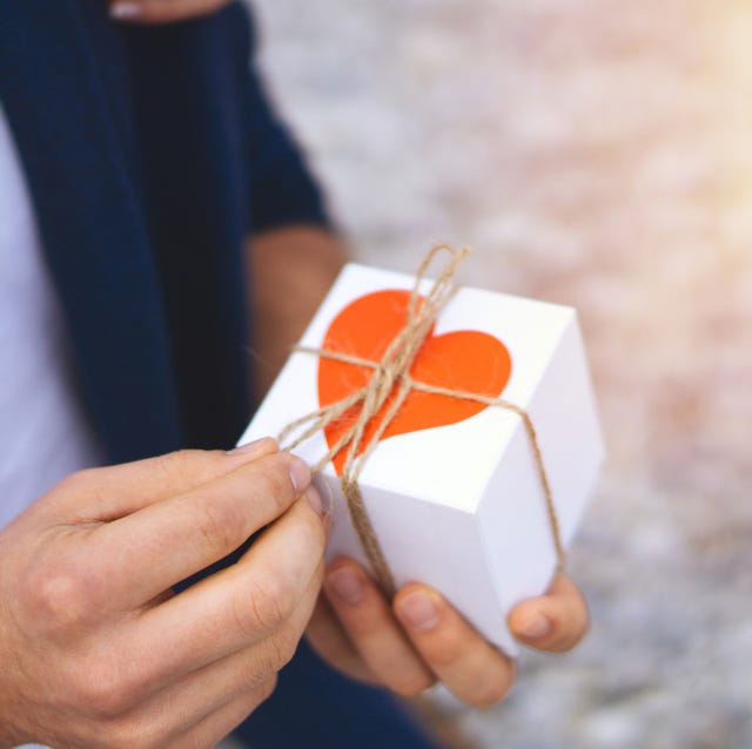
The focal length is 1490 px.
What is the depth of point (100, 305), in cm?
46.1
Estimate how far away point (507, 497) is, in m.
0.406
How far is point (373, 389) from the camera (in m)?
0.414
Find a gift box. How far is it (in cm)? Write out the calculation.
Location: (444, 437)
Edges: (335, 282), (546, 585)
Size in the image = √((546 − 335)² + (585 − 282)²) = 369 px
Physical size ≈ 10.4 cm
Distance = focal length × physical size ÷ size in the image = 1490 × 10.4 ÷ 369 = 42.0 cm
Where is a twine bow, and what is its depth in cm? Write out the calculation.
Location: (377, 399)
Edges: (384, 593), (434, 248)
Size in the image = √((434 − 384)² + (593 − 248)²) = 349 px
Physical size ≈ 9.8 cm
Distance = focal length × physical size ÷ size in the image = 1490 × 9.8 ÷ 349 = 41.8 cm
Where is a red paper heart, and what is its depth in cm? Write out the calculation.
Location: (429, 368)
Edges: (319, 363), (509, 375)
Size in the image = √((509 − 319)² + (375 − 363)²) = 190 px
Physical size ≈ 5.4 cm
Distance = focal length × physical size ÷ size in the image = 1490 × 5.4 ÷ 190 = 42.3 cm
